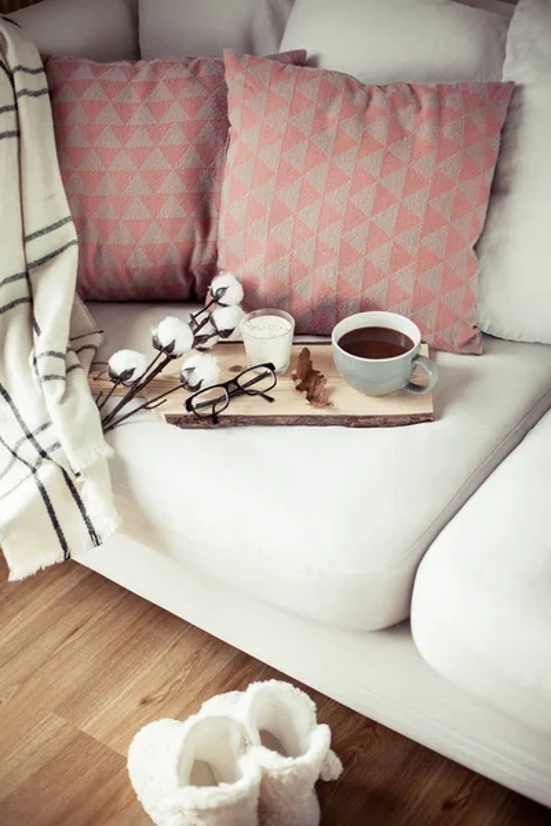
Estimate the distance between the camera and the pair of slippers at 236,760. A rough figure will do.
Approx. 5 feet

What depth does the camera see the eyeglasses at 232,391 at? A rough figure will do.
Approx. 6 feet

At what distance from the camera does the wooden tray at 291,398 appear? A rough figure will do.
Approx. 6 feet

If you stretched a string from the cup of coffee at 380,354 straight to the pair of slippers at 236,760, how long would it be? A rough figure will do.
Approx. 2 feet

Tell me whether point 121,30 is closer to the camera than the pink pillow with triangle pattern at 360,196.
No

The cup of coffee at 380,354 is how far from the camera? A rough figure will do.
Approx. 6 feet

